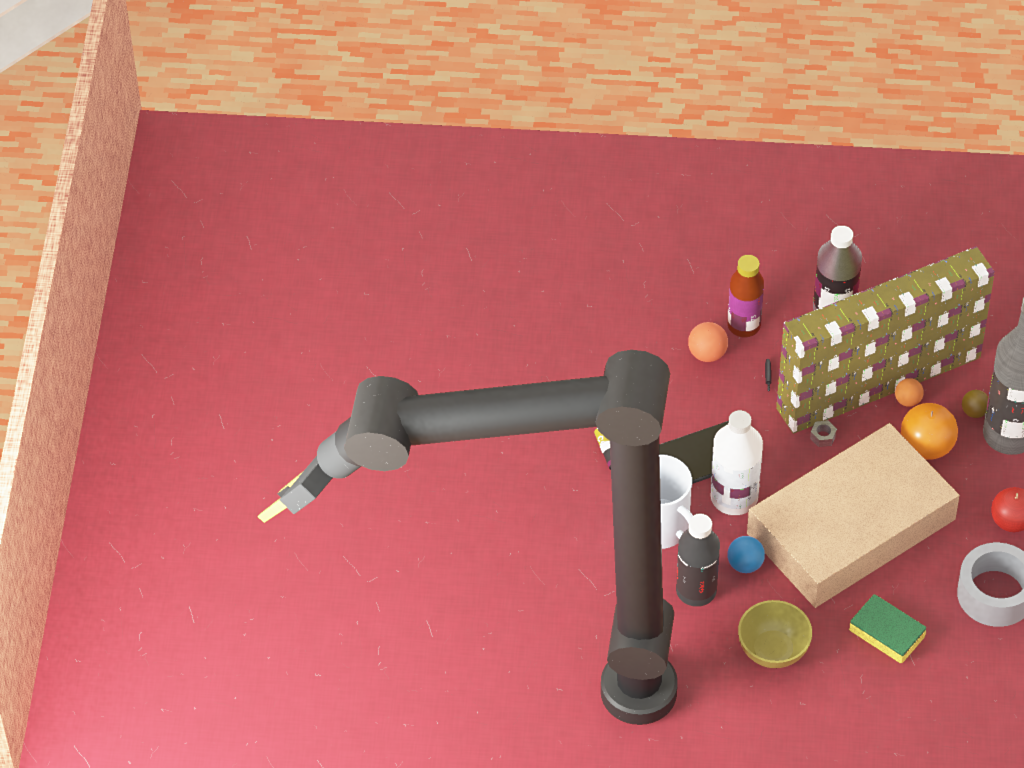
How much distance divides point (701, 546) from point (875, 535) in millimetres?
259

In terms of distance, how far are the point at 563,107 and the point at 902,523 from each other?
5.600 feet

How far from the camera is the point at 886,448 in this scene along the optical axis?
476.6 cm

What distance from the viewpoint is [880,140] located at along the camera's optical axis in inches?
241.70

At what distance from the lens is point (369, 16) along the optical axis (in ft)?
20.760

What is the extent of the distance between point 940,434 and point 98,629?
118.7cm

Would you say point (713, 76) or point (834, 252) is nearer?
point (834, 252)

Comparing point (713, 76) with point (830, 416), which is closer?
point (830, 416)

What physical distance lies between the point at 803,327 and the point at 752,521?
274 mm

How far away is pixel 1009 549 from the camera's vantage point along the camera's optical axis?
15.355 feet

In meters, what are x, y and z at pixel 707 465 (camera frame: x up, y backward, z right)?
(-0.114, -4.816, 0.273)

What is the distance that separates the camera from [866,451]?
476.4 cm

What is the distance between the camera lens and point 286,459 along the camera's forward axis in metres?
4.839

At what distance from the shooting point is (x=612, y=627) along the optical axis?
4.495 metres

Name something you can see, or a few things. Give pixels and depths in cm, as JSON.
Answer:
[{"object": "bottle", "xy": [837, 268], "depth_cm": 487.6}, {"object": "ball", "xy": [975, 403], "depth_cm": 484.1}]

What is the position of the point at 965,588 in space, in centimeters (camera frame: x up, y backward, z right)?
(-27.5, -464.4, 61.0)

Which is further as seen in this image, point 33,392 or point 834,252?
point 834,252

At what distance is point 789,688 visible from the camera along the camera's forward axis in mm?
4609
